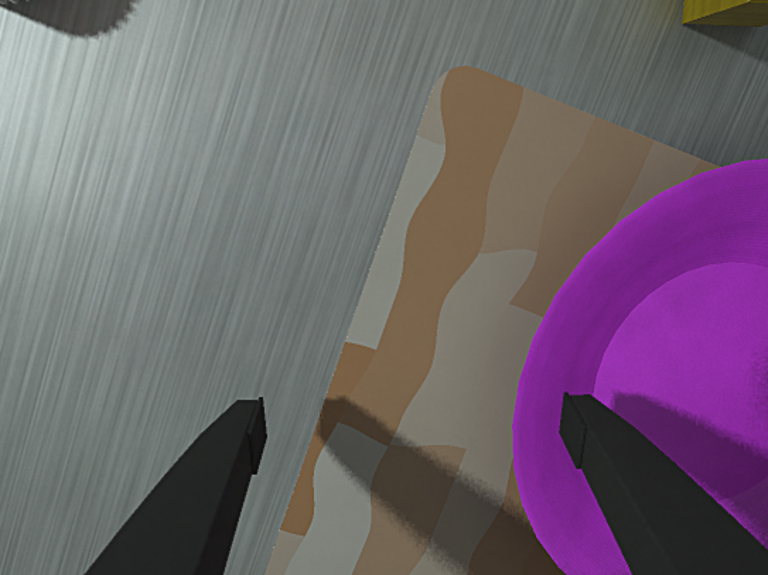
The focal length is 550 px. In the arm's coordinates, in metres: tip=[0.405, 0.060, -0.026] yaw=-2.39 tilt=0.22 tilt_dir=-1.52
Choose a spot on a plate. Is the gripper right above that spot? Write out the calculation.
Plate: pixel (696, 365)
Going straight down, the gripper lands at: (396, 375)
Gap right in the picture ≈ 0.118 m
Gap up in the picture ≈ -0.004 m
Picture right, in the arm's axes = (cos(yaw), sin(yaw)) = (cos(-2.39), sin(-2.39)) = (-0.731, -0.683)
Picture up, in the arm's axes = (-sin(yaw), cos(yaw)) = (0.683, -0.731)
Move = gap right * picture right + gap up * picture up = 0.118 * (-0.731, -0.683) + (-0.004) * (0.683, -0.731) = (-0.089, -0.078) m
Target = tip + move = (0.405, 0.060) + (-0.089, -0.078) = (0.316, -0.018) m
Distance to move = sqrt((-0.089)^2 + (-0.078)^2) = 0.118 m
Lined up (within 0.02 m)? 0.118 >= 0.02, so no
